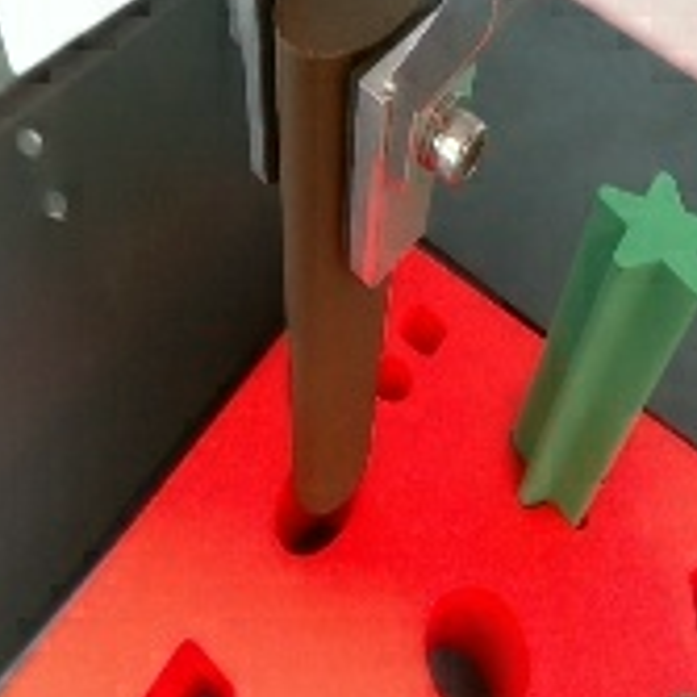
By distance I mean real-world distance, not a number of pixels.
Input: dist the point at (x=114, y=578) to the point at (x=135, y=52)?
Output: 14.4 cm
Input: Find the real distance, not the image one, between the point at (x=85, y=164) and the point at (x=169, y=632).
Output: 12.8 cm
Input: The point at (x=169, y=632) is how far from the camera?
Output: 22.1 cm
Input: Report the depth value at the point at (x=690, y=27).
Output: 6.5 cm
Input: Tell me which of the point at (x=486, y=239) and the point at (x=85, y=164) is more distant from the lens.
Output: The point at (x=486, y=239)
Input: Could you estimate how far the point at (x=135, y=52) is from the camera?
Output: 23.4 cm
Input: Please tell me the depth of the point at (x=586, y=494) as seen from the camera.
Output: 23.6 cm
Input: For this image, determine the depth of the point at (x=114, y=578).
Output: 22.8 cm
